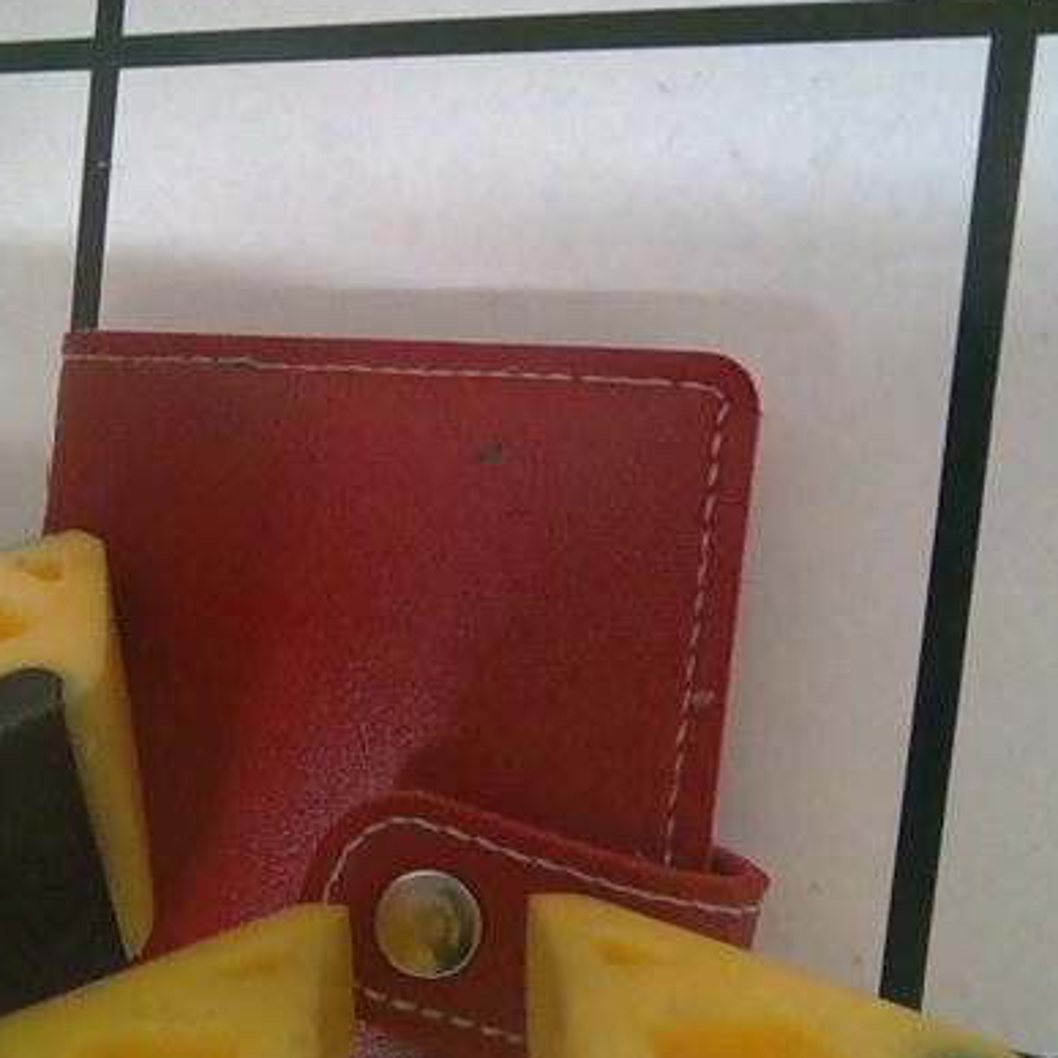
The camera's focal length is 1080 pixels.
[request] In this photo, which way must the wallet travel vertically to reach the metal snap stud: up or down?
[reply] down
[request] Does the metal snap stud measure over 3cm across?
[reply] no
